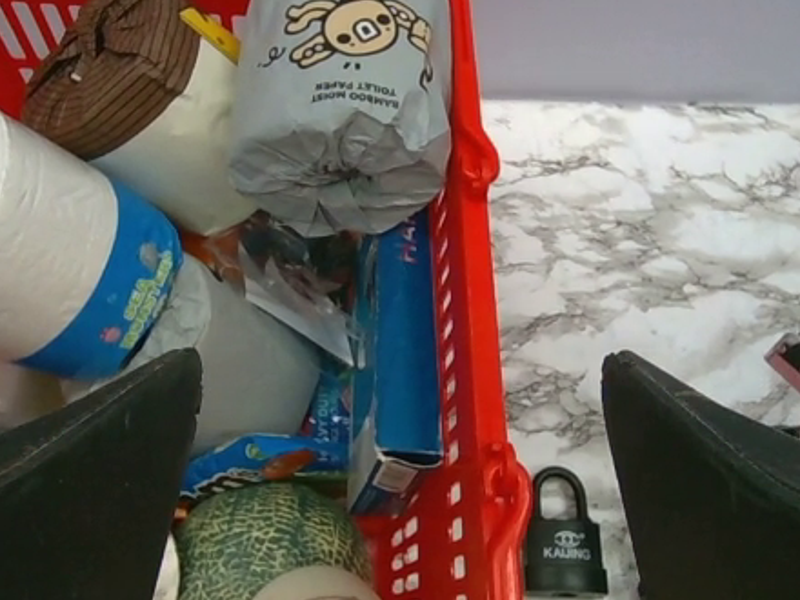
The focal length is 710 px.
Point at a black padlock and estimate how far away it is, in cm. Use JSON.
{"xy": [564, 550], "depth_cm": 47.8}
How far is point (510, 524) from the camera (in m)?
0.272
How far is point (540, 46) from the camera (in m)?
0.651
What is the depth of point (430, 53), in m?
0.357
